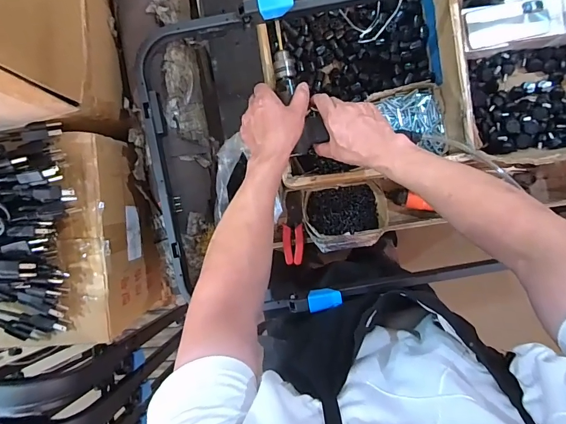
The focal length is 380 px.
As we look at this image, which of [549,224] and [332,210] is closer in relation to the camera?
[549,224]

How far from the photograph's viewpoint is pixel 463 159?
2.175 ft

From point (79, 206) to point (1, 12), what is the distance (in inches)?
11.13

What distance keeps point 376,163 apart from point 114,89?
46.6cm

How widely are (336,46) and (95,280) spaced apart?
0.651 metres

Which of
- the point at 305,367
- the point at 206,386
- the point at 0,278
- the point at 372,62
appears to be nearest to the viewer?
the point at 206,386

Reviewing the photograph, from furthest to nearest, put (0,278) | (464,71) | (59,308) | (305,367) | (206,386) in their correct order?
(464,71), (59,308), (0,278), (305,367), (206,386)

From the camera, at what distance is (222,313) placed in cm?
44.6

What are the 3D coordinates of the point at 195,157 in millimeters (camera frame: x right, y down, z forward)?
(-157, -98, 681)

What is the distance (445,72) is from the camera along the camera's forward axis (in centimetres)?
70.6

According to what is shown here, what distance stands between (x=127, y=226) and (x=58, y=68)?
0.284m

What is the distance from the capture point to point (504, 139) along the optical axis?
2.588 feet

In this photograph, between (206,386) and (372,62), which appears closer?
(206,386)

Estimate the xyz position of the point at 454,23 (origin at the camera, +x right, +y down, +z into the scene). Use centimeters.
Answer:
(29.5, -32.5, 65.3)

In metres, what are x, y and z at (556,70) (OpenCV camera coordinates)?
(0.571, -0.296, 0.791)

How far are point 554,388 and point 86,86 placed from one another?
0.657 meters

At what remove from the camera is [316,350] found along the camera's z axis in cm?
42.8

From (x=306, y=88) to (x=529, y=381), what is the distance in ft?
1.570

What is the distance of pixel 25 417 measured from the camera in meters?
0.506

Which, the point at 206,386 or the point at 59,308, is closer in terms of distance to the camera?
the point at 206,386

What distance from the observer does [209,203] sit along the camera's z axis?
71.9 centimetres

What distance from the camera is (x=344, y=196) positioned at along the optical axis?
33.05 inches

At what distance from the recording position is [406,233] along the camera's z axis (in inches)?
55.42
